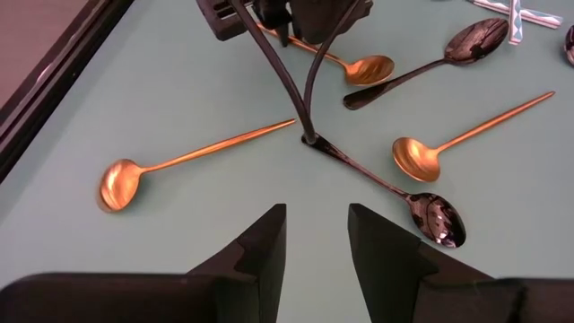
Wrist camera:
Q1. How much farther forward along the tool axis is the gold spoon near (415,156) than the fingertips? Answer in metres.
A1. 0.153 metres

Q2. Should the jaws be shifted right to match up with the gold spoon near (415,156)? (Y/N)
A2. Y

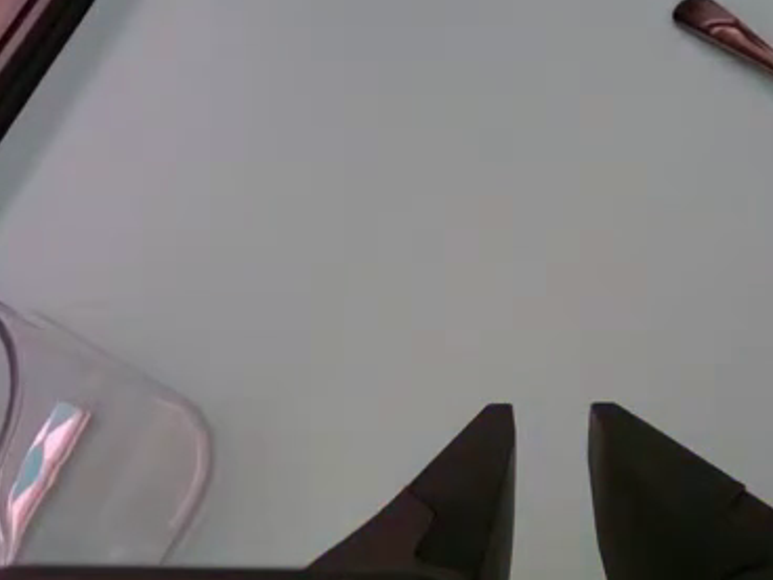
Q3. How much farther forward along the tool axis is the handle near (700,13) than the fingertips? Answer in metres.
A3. 0.203 metres

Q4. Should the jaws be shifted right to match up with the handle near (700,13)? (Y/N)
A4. Y

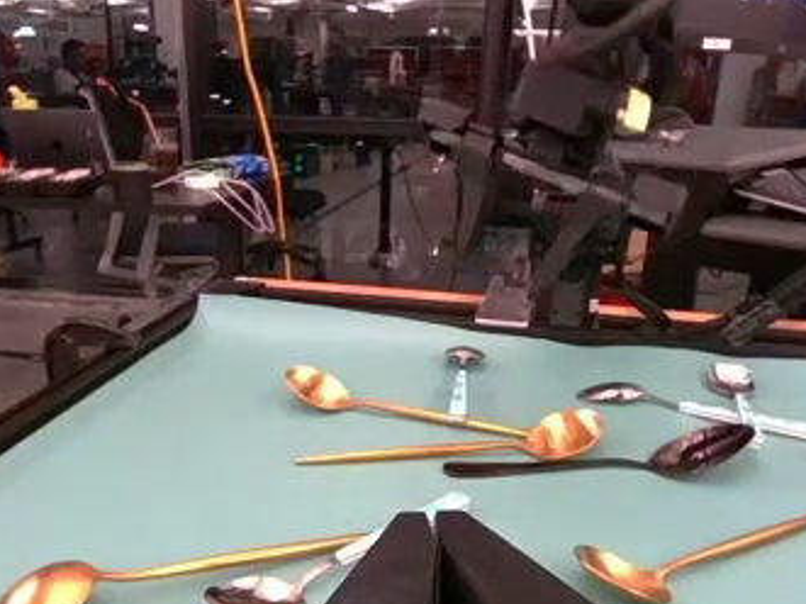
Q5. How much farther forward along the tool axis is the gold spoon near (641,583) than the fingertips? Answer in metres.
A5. 0.226 metres

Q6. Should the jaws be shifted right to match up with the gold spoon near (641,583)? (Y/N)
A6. Y

